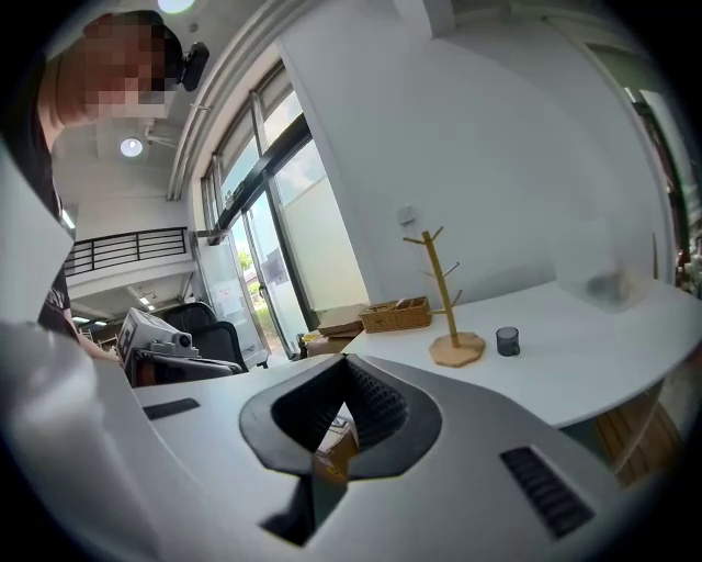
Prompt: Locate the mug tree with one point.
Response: (x=445, y=293)

